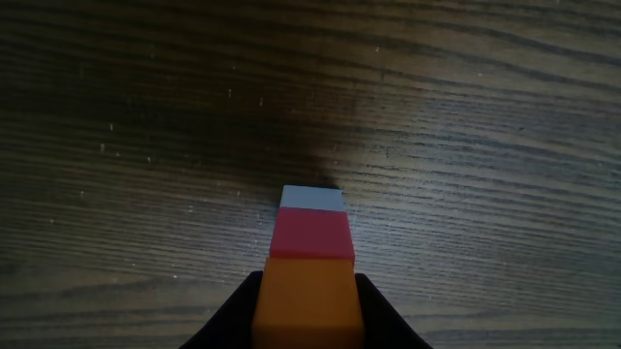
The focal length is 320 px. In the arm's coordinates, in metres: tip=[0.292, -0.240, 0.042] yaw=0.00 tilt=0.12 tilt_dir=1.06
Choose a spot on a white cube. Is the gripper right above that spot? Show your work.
White cube: at (312, 198)
Where the gripper would land: (305, 211)
Offset right in the image ≈ 0.003 m
Offset up in the image ≈ 0.012 m
Image right, in the arm's axes = (cos(yaw), sin(yaw)) = (cos(0.00), sin(0.00)) = (1.000, 0.000)
Image up, in the arm's axes = (-sin(yaw), cos(yaw)) = (0.000, 1.000)
Move = offset right × image right + offset up × image up = 0.003 × (1.000, 0.000) + 0.012 × (0.000, 1.000) = (0.003, 0.012) m
New position = tip + move = (0.292, -0.240) + (0.003, 0.012) = (0.295, -0.228) m
Length of the move = √(0.003² + 0.012²) = 0.012 m
Lined up (within 0.02 m)? 0.012 < 0.02, so yes
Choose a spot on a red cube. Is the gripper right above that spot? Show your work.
Red cube: at (310, 234)
Where the gripper would land: (305, 211)
Offset right in the image ≈ 0.002 m
Offset up in the image ≈ 0.016 m (measured parallel to the ground, though from here the point appears below the landing spot)
Image right, in the arm's axes = (cos(yaw), sin(yaw)) = (cos(0.00), sin(0.00)) = (1.000, 0.000)
Image up, in the arm's axes = (-sin(yaw), cos(yaw)) = (0.000, 1.000)
Move = offset right × image right + offset up × image up = 0.002 × (1.000, 0.000) + 0.016 × (0.000, 1.000) = (0.002, 0.016) m
New position = tip + move = (0.292, -0.240) + (0.002, 0.016) = (0.294, -0.224) m
Length of the move = √(0.002² + 0.016²) = 0.016 m
Lined up (within 0.02 m)? 0.016 < 0.02, so yes
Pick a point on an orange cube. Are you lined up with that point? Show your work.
Orange cube: at (310, 310)
Where the gripper would land: (305, 211)
Offset right in the image ≈ 0.001 m
Offset up in the image ≈ 0.013 m (measured parallel to the ground, though from here the point appears below the landing spot)
Image right, in the arm's axes = (cos(yaw), sin(yaw)) = (cos(0.00), sin(0.00)) = (1.000, 0.000)
Image up, in the arm's axes = (-sin(yaw), cos(yaw)) = (0.000, 1.000)
Move = offset right × image right + offset up × image up = 0.001 × (1.000, 0.000) + 0.013 × (0.000, 1.000) = (0.001, 0.013) m
New position = tip + move = (0.292, -0.240) + (0.001, 0.013) = (0.293, -0.227) m
Length of the move = √(0.001² + 0.013²) = 0.013 m
Lined up (within 0.02 m)? 0.013 < 0.02, so yes
